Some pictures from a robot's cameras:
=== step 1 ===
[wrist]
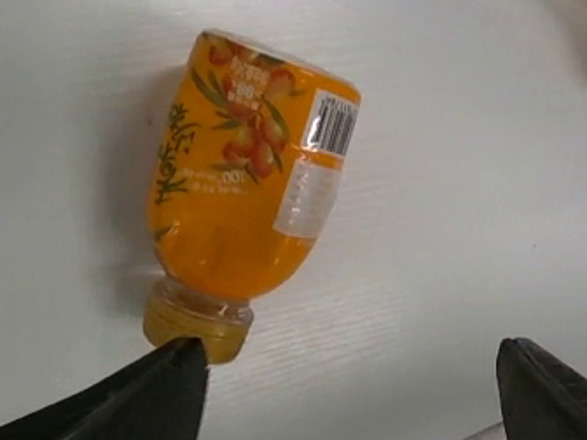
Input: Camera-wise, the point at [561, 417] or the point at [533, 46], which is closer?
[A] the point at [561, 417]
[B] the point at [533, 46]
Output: [A] the point at [561, 417]
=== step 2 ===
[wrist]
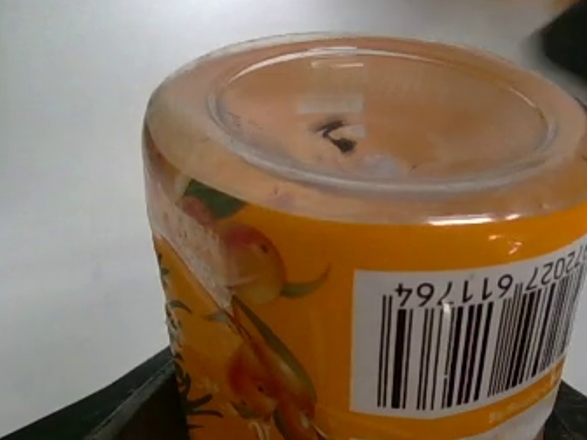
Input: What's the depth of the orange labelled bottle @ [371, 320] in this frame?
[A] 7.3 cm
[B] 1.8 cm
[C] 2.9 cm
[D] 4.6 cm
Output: [A] 7.3 cm
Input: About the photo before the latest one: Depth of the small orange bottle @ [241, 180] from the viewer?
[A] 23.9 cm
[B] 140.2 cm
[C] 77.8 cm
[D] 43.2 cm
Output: [A] 23.9 cm
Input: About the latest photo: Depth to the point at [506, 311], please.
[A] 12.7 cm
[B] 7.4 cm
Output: [B] 7.4 cm
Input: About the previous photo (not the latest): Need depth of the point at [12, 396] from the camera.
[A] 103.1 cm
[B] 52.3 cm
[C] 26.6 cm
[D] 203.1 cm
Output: [C] 26.6 cm
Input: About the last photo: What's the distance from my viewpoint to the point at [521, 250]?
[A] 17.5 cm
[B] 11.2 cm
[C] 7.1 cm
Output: [C] 7.1 cm
